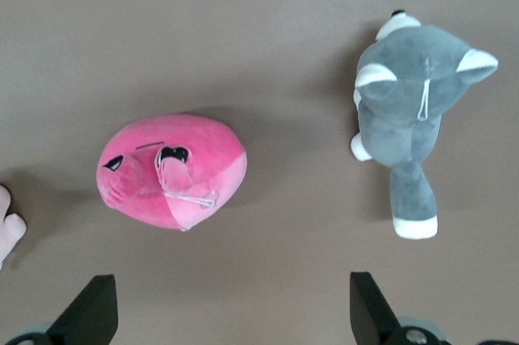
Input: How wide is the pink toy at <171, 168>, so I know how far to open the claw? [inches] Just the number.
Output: 6.6
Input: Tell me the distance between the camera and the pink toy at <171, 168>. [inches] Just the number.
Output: 15.6
